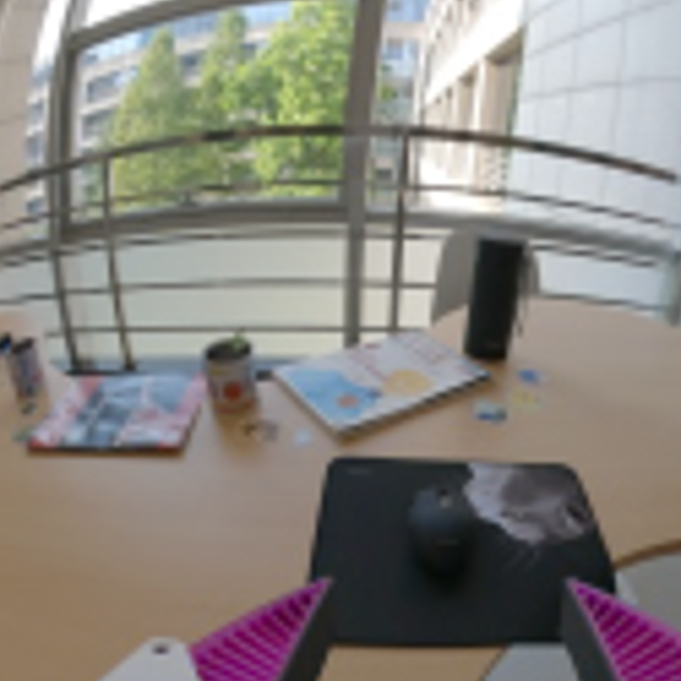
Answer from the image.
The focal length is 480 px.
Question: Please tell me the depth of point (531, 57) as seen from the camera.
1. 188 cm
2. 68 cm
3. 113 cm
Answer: 1. 188 cm

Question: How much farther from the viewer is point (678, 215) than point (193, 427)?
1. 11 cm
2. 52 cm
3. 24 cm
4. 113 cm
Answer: 4. 113 cm

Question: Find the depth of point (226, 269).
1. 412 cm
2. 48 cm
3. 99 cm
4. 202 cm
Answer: 4. 202 cm

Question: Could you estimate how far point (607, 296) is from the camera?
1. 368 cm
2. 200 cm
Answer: 2. 200 cm

